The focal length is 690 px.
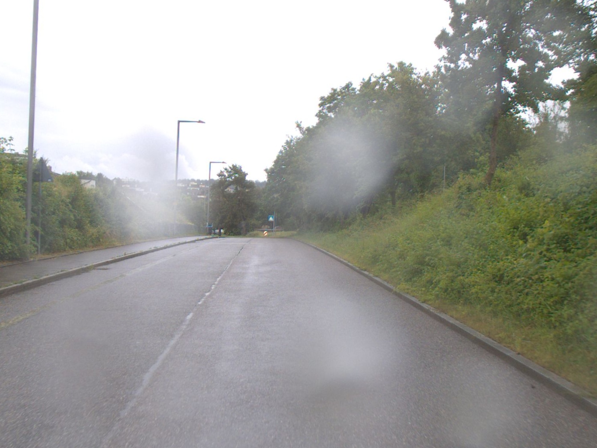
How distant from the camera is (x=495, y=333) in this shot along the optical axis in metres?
8.57

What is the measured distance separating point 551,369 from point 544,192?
690cm

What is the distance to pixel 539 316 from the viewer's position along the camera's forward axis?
332 inches

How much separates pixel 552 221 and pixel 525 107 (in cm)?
1072

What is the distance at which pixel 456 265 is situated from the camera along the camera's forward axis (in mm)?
12194

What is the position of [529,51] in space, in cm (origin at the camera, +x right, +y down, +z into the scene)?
(667, -476, 2015)

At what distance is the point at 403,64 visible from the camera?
120 ft

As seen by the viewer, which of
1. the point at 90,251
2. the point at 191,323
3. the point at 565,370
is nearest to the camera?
the point at 565,370

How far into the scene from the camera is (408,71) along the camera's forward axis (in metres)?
35.8

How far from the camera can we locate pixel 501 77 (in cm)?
2082

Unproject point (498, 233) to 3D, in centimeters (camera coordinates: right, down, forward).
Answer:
(365, 17, 1279)

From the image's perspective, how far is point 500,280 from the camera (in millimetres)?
10818

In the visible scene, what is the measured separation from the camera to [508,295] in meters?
9.70

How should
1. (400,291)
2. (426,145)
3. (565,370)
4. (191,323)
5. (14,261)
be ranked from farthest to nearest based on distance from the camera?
(426,145) → (14,261) → (400,291) → (191,323) → (565,370)

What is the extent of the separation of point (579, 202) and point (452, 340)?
350 cm

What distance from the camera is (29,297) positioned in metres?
12.5

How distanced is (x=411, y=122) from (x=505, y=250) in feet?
66.6

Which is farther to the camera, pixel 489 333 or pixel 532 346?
pixel 489 333

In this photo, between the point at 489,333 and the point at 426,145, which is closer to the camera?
the point at 489,333

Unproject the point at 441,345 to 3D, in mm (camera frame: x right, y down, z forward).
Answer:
(1733, 1399, 8485)

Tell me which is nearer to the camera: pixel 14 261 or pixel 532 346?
pixel 532 346

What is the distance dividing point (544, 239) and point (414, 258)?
4630 millimetres

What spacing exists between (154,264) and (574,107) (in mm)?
15375
